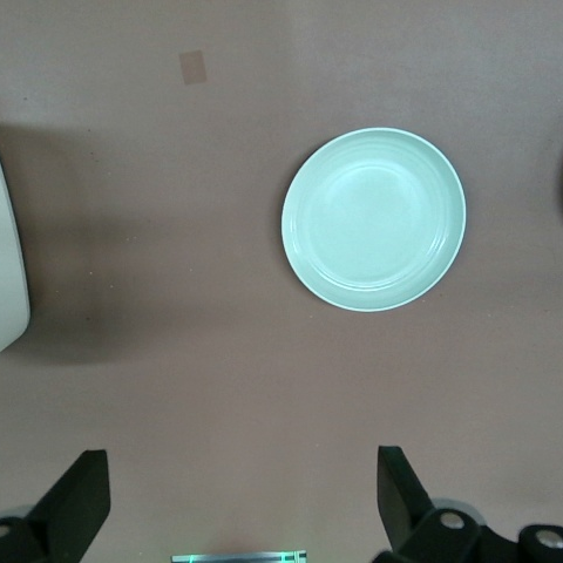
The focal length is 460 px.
Operator: Gripper needs to face the pale green plate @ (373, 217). What's the shift across and up/down?
A. 118 millimeters to the right, then 108 millimeters down
B. 118 millimeters to the left, then 108 millimeters up
C. 118 millimeters to the left, then 108 millimeters down
D. 118 millimeters to the right, then 108 millimeters up
Robot: D. 118 millimeters to the right, then 108 millimeters up
Operator: How far forward until the jaws are level with the pale green plate?
A. 1545 millimeters
B. 348 millimeters
C. 733 millimeters
D. 165 millimeters
Robot: B. 348 millimeters
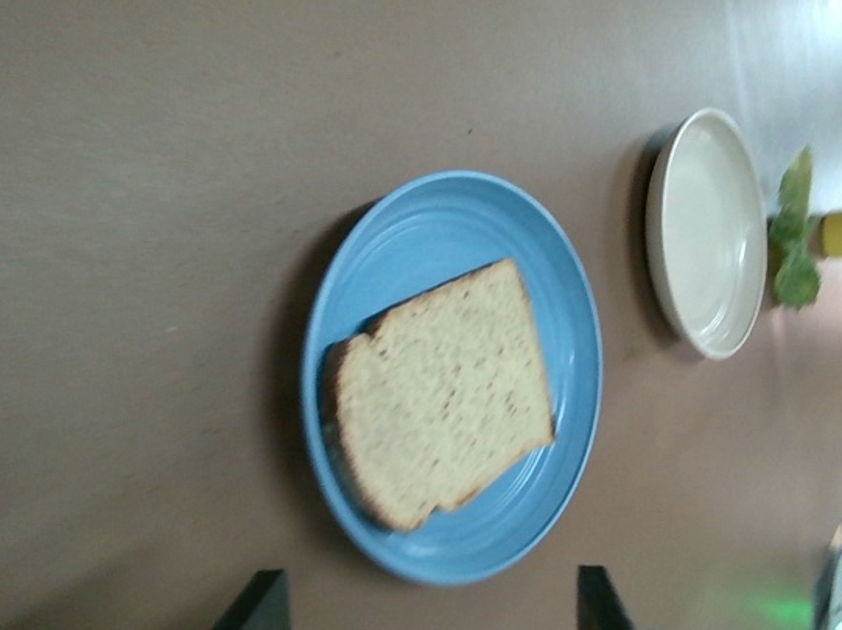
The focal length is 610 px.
Operator: Gripper needs to face the bread. What's the shift across and up/down?
A. 9 millimeters to the left, then 35 millimeters up
B. 9 millimeters to the left, then 35 millimeters down
Robot: A. 9 millimeters to the left, then 35 millimeters up
Operator: How far forward until the jaws are level with the bread?
A. 30 millimeters
B. 62 millimeters
C. 129 millimeters
Robot: C. 129 millimeters
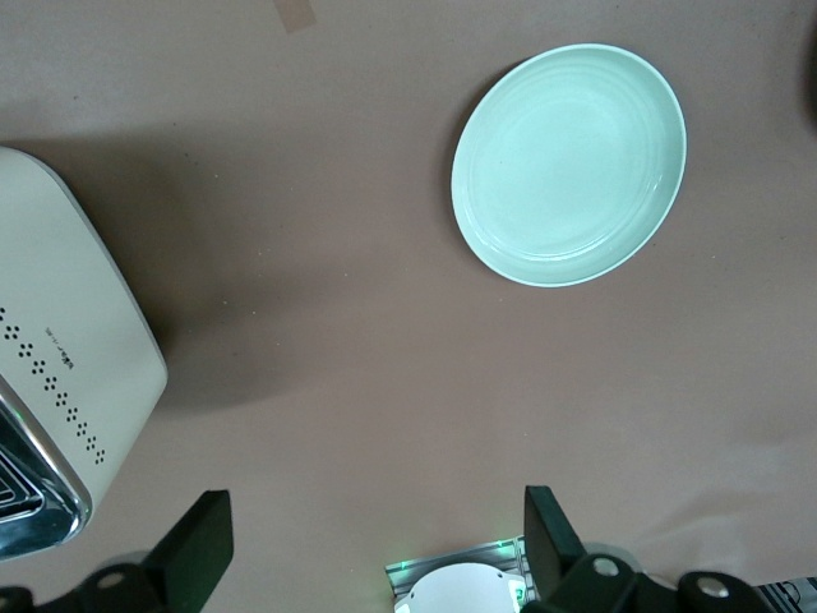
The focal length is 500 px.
Operator: Gripper needs to face the toaster. What's the shift across and up/down?
A. 220 millimeters to the right, then 3 millimeters up
B. 220 millimeters to the left, then 3 millimeters up
Robot: B. 220 millimeters to the left, then 3 millimeters up
Operator: How far forward until the jaws are level with the toaster?
A. 179 millimeters
B. 113 millimeters
C. 71 millimeters
D. 44 millimeters
Robot: A. 179 millimeters
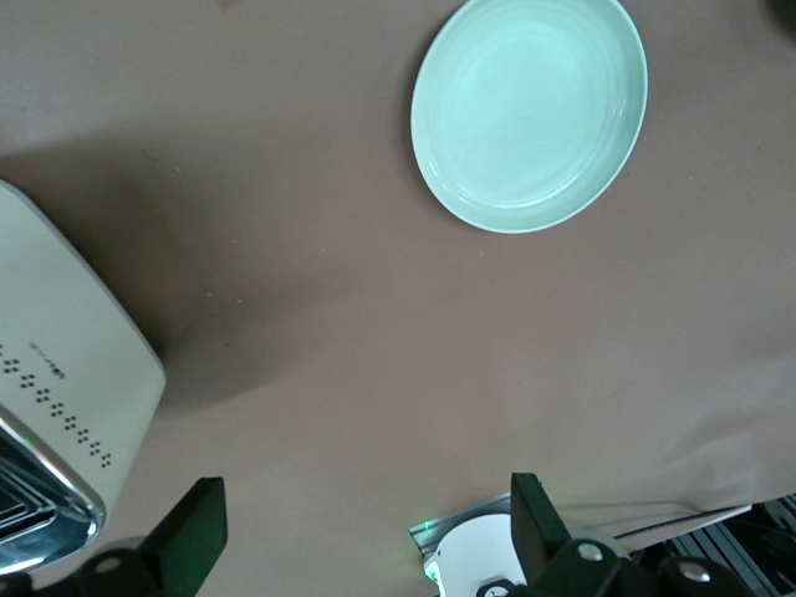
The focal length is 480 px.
Operator: Gripper needs to face the pale green plate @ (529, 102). What's the shift across and up/down?
A. 116 millimeters to the right, then 208 millimeters down
B. 116 millimeters to the left, then 208 millimeters up
C. 116 millimeters to the right, then 208 millimeters up
D. 116 millimeters to the left, then 208 millimeters down
Robot: C. 116 millimeters to the right, then 208 millimeters up
Operator: How far forward until the jaws are level with the pale green plate?
A. 255 millimeters
B. 838 millimeters
C. 141 millimeters
D. 462 millimeters
Robot: A. 255 millimeters
